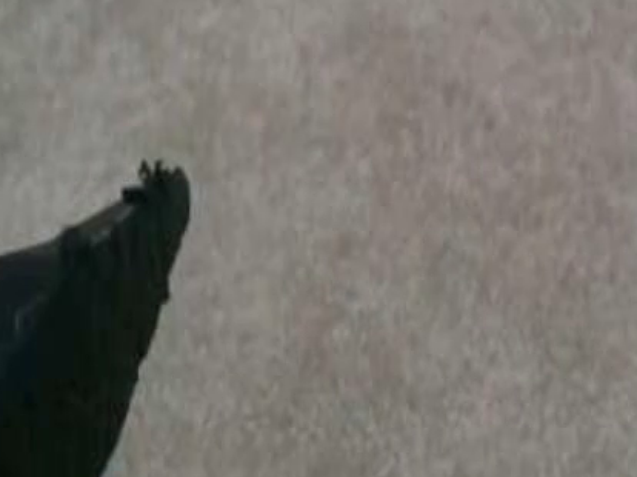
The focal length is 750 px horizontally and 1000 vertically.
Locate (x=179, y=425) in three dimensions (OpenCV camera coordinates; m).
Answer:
(-0.048, 0.050, 0.281)

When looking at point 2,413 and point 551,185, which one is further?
point 551,185

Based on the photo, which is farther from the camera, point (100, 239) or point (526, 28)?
point (526, 28)

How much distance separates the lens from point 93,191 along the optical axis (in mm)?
324

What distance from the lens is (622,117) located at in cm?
39.5

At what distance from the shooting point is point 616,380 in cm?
31.4

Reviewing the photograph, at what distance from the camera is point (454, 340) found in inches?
12.31

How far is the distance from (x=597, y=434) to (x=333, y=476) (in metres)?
0.111

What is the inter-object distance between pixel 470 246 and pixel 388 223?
0.038 metres

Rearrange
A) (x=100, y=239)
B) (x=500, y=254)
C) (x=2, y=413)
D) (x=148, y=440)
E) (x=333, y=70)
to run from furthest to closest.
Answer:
(x=333, y=70)
(x=500, y=254)
(x=148, y=440)
(x=100, y=239)
(x=2, y=413)

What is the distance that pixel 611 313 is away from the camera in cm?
33.1

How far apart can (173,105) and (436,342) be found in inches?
5.65

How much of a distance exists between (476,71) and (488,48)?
0.018 metres

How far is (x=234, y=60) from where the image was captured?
0.371 metres

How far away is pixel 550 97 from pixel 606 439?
15.3 cm

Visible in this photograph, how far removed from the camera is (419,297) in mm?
320

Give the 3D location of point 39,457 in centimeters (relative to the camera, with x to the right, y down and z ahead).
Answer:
(-2.9, 1.8, 8.7)

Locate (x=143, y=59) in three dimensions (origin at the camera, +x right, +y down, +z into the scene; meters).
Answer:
(-0.079, -0.063, 0.363)

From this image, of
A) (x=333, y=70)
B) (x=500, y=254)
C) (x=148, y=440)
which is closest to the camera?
(x=148, y=440)

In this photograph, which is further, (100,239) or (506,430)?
(506,430)

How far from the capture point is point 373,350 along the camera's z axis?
306 mm

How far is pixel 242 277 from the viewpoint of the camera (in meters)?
0.314

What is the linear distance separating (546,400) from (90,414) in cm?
24.3
